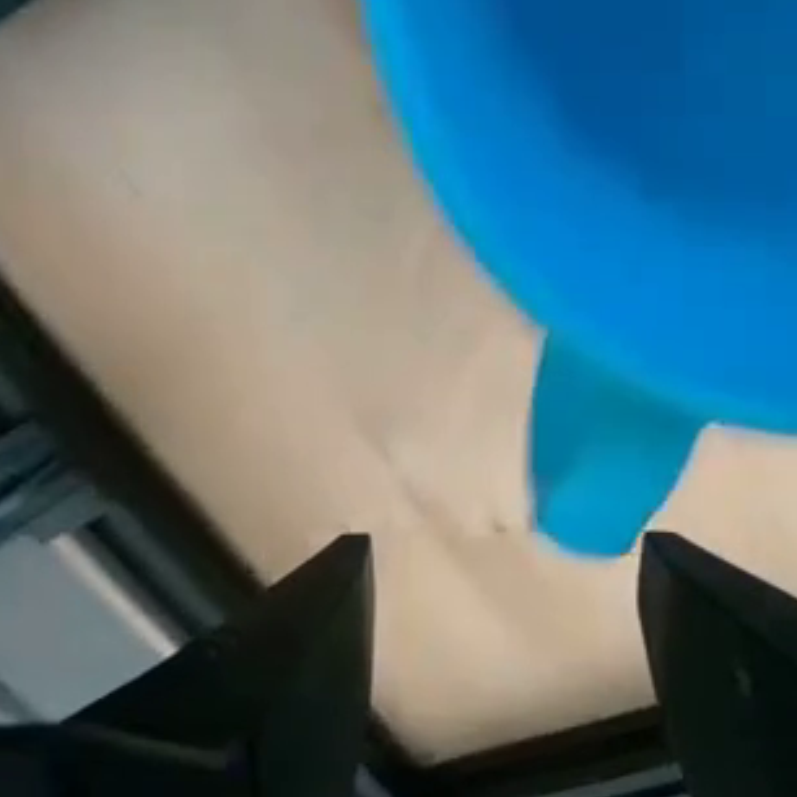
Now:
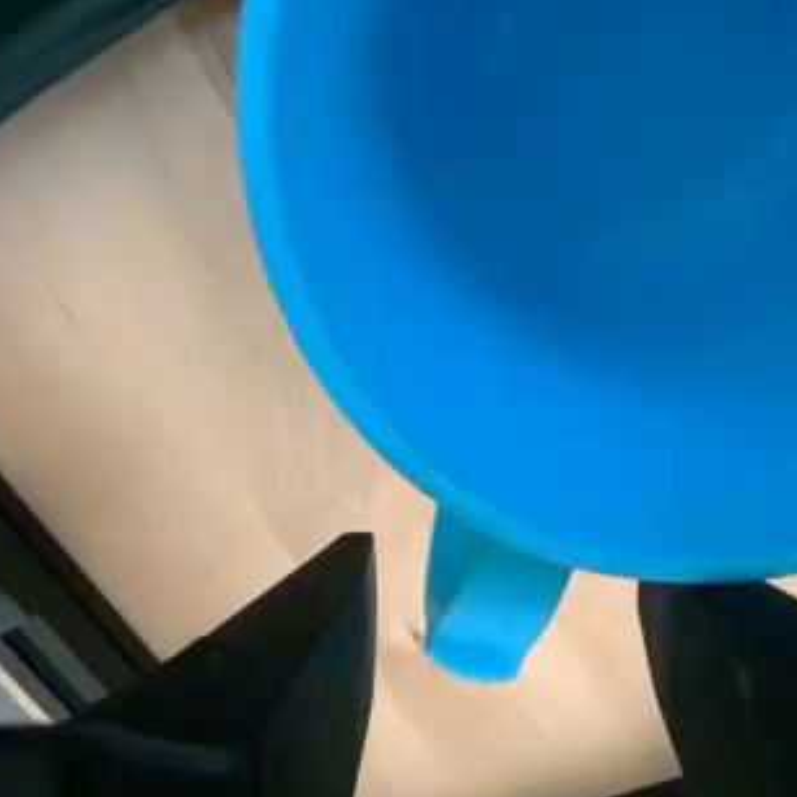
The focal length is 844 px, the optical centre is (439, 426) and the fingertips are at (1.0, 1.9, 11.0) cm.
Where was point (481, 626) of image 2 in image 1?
[592, 502]
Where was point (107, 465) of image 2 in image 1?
[182, 349]
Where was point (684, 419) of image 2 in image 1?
out of view
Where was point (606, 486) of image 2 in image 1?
[740, 343]
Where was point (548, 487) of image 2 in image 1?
[677, 345]
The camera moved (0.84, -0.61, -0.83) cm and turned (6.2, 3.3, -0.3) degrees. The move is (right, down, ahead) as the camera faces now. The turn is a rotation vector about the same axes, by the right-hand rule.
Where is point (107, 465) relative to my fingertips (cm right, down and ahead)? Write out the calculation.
Same point in image 1: (182, 349)
Lens distortion: small
With the camera's turn undone = (182, 349) rotated by (-6.2, -3.3, 0.3) degrees = (129, 438)
Disparity in y = 438 - 465 = -27 px
Pixels from centre = 438 - 426 = 12 px
Depth = (focal length * move down - pixels from centre * move ahead) / disparity = (844 * (-0.61) - 12 * (-0.83)) / (-27) = (-514.84 - (-9.96)) / (-27) = -504.88 / (-27) = 18.7 cm
Right of the camera = (x - centre x) * depth / focal length = (107 - 439) * 18.7 / 844 = -7.4 cm
Down from the camera = (y - centre y) * depth / focal length = (465 - 426) * 18.7 / 844 = 0.9 cm
Offset = (right, down, depth) - fingertips = (-7.4, 0.9, 18.7) - (1.0, 1.9, 11.0) = (-8.4, -1.0, 7.7) cm
Between the fingers? no
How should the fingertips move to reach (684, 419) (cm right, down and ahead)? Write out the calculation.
Same point in image 1: out of view, so can't triangulate
Estimated depth ~ 10.2 cm
Right of the camera = (x - centre x) * depth / focal length = (684 - 439) * 10.2 / 844 = 3.0 cm
Down from the camera = (y - centre y) * depth / focal length = (419 - 426) * 10.2 / 844 = -0.1 cm
Offset = (right, down, depth) - fingertips = (3.0, -0.1, 10.2) - (1.0, 1.9, 11.0) = (2.0, -2.0, -0.8) cm
Between the fingers? no
